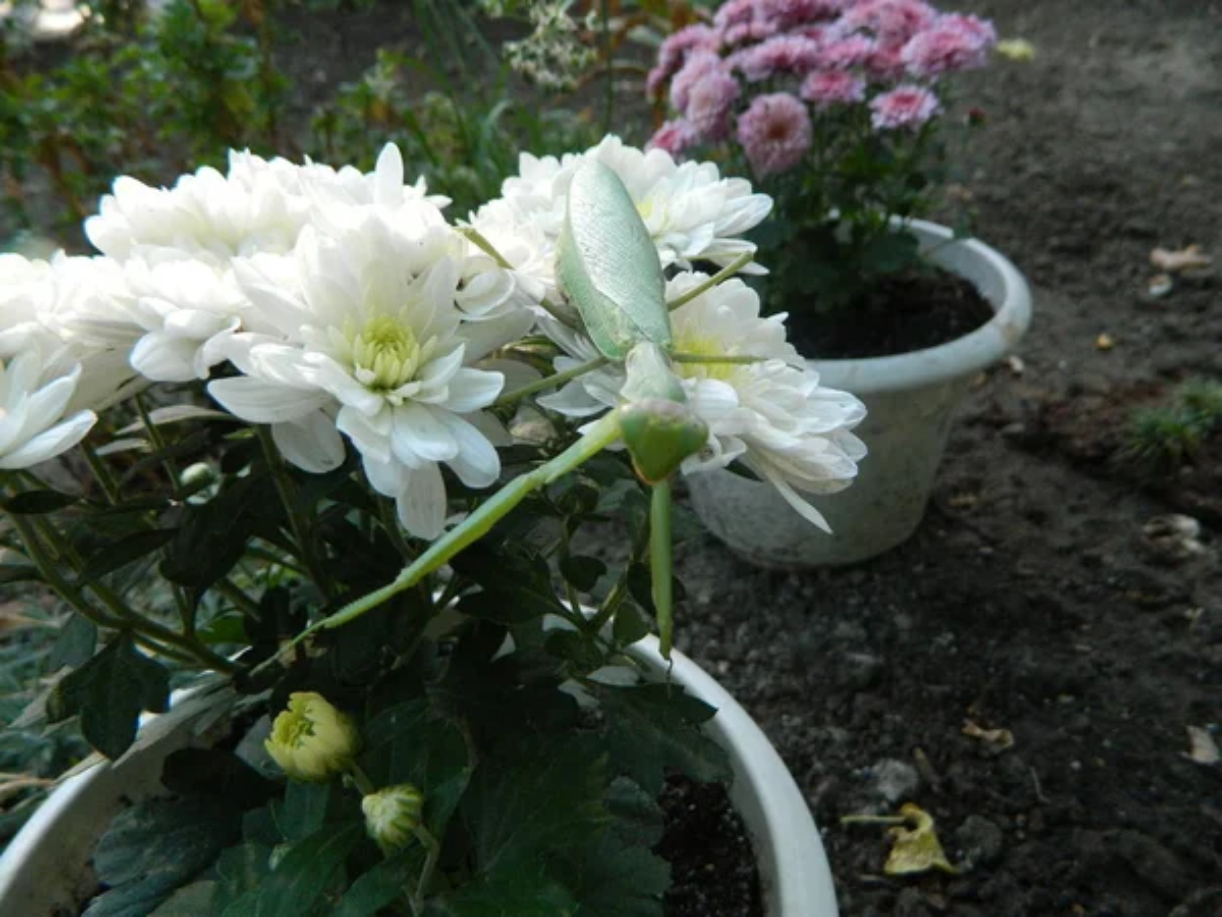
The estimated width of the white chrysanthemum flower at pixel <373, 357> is 6.5 centimeters.
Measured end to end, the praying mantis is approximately 9.8 centimeters.
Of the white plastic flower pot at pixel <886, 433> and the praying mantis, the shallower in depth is the praying mantis.
